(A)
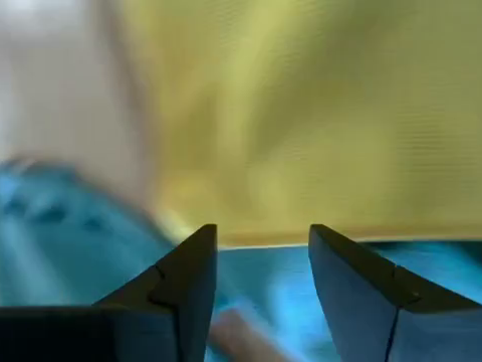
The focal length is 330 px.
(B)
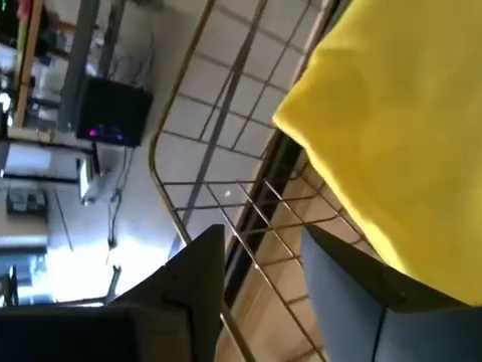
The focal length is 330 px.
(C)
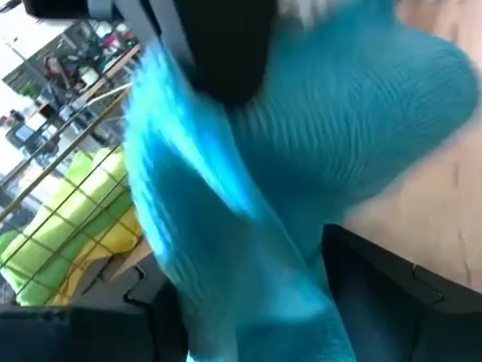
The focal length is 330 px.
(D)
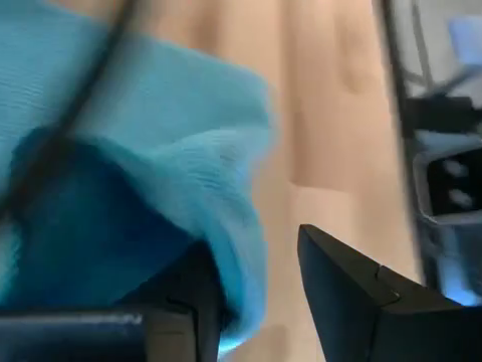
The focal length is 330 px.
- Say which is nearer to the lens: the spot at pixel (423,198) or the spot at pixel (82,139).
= spot at pixel (82,139)
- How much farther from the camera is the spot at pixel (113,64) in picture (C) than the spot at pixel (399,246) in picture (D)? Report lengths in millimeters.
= 3166
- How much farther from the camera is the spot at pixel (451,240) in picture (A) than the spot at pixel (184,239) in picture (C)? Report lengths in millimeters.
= 56
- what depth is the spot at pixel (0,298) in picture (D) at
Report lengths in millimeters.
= 103
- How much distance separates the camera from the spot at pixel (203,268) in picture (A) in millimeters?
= 78
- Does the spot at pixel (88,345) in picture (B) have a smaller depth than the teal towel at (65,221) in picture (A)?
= yes
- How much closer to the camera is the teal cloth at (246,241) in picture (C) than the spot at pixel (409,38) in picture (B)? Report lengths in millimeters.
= 107
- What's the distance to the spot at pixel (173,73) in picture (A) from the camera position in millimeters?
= 156
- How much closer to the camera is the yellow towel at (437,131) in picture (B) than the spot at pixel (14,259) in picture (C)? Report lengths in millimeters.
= 112
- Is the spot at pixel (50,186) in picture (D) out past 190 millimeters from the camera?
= no
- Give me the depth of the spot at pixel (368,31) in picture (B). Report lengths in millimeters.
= 188
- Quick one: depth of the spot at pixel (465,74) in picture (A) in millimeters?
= 107
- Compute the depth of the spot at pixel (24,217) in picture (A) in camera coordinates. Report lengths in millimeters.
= 232
